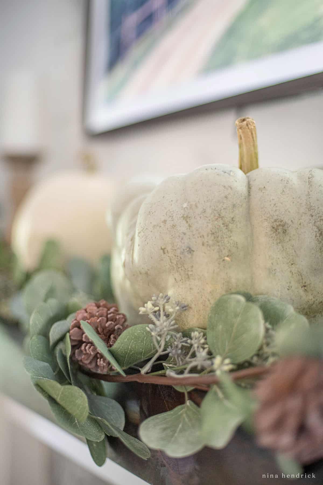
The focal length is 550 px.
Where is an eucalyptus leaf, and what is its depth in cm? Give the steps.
Pixel: (235, 328)
Edge pixels: (232, 294), (237, 363)
Apparent size = sqrt((237 - 232)**2 + (363 - 294)**2) = 69 px
Actual size ~ 5.0 cm
Depth = focal length * actual size / apparent size = 550 * 5.0 / 69 = 39.9 cm
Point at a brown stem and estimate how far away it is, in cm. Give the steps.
Pixel: (183, 380)
Edge pixels: (87, 375), (269, 370)
Apparent size = sqrt((269 - 87)**2 + (375 - 370)**2) = 182 px
Actual size ~ 13.6 cm
Depth = focal length * actual size / apparent size = 550 * 13.6 / 182 = 41.1 cm
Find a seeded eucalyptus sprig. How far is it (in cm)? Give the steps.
Pixel: (160, 323)
Edge pixels: (148, 371), (166, 295)
Apparent size = sqrt((166 - 148)**2 + (371 - 295)**2) = 78 px
Actual size ~ 6.5 cm
Depth = focal length * actual size / apparent size = 550 * 6.5 / 78 = 45.8 cm
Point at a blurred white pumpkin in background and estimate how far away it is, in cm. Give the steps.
Pixel: (64, 218)
Edge pixels: (12, 246), (113, 190)
Apparent size = sqrt((113 - 12)**2 + (246 - 190)**2) = 115 px
Actual size ~ 20.3 cm
Depth = focal length * actual size / apparent size = 550 * 20.3 / 115 = 97.1 cm
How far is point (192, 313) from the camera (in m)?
0.490
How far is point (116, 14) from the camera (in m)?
1.202
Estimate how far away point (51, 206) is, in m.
0.968
